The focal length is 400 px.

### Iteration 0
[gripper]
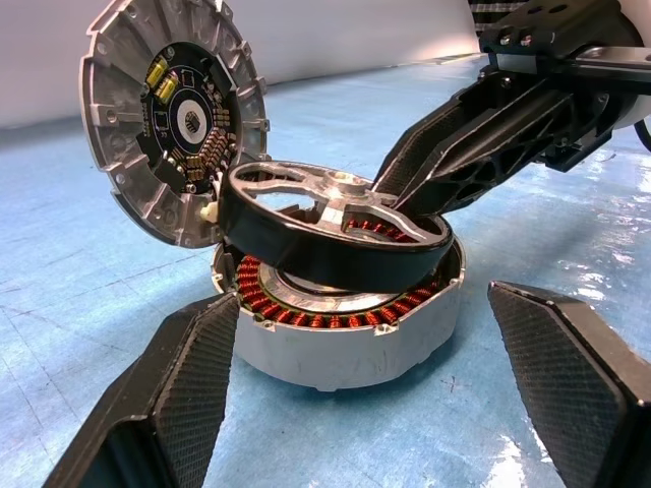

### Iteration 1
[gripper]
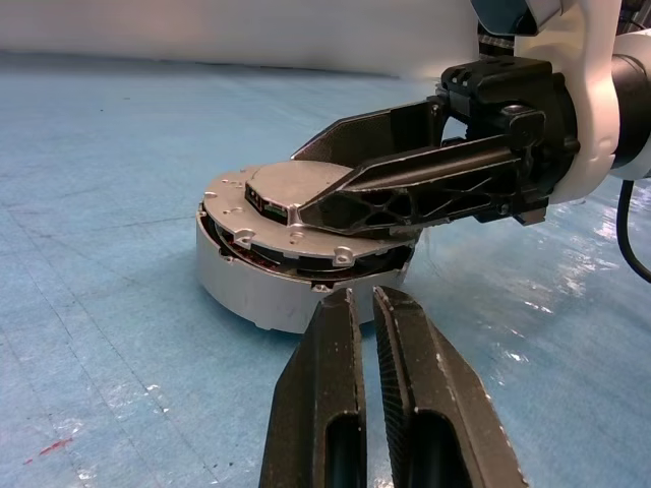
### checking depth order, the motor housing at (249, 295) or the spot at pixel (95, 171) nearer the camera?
the motor housing at (249, 295)

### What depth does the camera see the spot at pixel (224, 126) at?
38.7 cm

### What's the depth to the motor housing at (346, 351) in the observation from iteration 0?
11.4 cm

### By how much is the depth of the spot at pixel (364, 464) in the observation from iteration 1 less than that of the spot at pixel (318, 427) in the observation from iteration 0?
5.4 cm

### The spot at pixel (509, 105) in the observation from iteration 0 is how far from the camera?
13.5 cm

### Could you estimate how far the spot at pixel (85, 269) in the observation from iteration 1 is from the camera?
18.4 cm

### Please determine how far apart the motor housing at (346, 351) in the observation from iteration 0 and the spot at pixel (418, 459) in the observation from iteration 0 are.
3.5 cm

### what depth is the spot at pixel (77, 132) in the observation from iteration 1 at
31.4 cm

